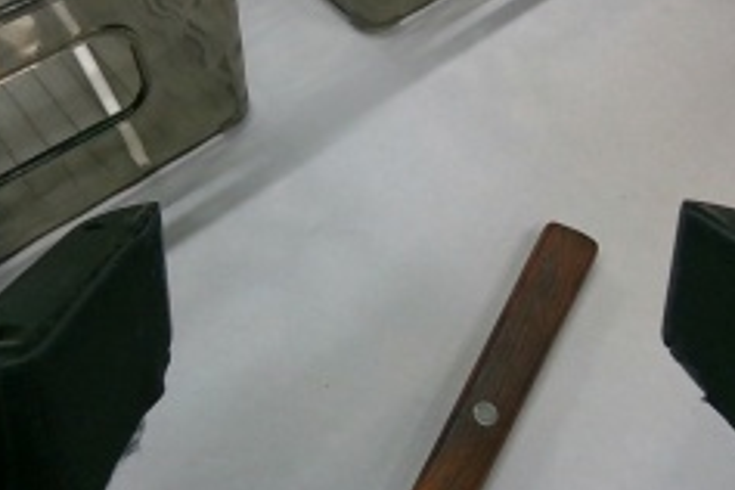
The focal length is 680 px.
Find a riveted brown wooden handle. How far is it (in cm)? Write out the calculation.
Location: (550, 280)
Endpoints: (468, 385), (520, 411)
Size in the image = √((520 − 468)² + (411 − 385)²) = 58 px
Physical size ≈ 1.4 cm
Depth = focal length × physical size / size in the image = 680 × 1.4 / 58 = 16.4 cm
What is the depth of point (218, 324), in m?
0.18
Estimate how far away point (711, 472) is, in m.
0.17
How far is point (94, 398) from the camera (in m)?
0.07
